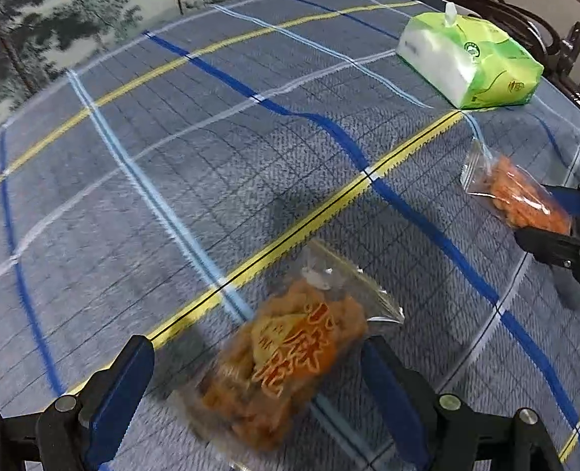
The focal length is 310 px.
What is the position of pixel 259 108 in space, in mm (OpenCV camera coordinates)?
(-20, -92, 209)

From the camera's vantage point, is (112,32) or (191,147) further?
(112,32)

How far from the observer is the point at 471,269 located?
0.150 metres

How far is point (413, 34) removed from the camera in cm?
22.4

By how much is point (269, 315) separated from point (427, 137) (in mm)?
162

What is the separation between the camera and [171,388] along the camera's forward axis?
0.119 metres

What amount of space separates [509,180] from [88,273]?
26.2 centimetres

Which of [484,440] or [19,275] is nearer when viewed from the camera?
[484,440]

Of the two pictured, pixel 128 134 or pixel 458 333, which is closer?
pixel 458 333

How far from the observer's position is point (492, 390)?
11.8cm

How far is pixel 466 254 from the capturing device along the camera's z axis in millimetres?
155

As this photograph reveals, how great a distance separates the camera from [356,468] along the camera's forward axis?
104mm

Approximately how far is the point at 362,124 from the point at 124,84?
220 mm

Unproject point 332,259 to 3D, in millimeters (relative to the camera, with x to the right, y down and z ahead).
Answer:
(20, 11, 148)

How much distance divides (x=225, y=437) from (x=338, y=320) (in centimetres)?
6.9

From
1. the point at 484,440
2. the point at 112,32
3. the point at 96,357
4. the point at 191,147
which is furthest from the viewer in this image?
the point at 112,32

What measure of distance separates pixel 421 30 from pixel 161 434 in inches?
13.36

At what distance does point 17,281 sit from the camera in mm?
139

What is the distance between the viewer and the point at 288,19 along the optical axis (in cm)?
30.3

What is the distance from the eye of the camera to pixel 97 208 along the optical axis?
0.539 feet

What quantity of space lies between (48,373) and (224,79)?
0.808 feet

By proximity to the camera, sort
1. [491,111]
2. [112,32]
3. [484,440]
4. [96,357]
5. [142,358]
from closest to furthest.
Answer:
[484,440], [142,358], [96,357], [491,111], [112,32]

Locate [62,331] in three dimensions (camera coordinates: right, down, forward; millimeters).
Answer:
(-121, 51, 127)
